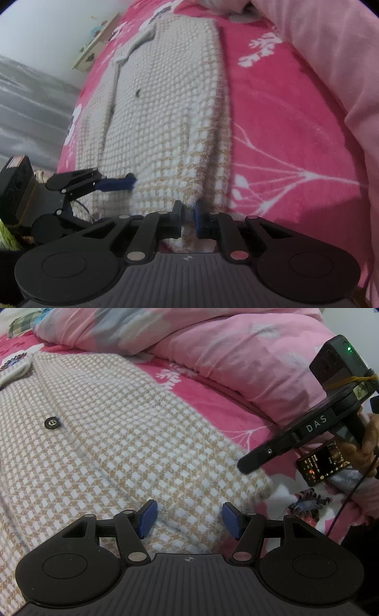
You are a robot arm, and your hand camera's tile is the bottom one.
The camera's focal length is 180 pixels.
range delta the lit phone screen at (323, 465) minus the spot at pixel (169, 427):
6.4 centimeters
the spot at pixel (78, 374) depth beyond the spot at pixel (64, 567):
19.8 centimeters
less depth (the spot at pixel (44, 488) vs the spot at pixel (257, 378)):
The spot at pixel (44, 488)
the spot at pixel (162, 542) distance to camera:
15.0 centimeters
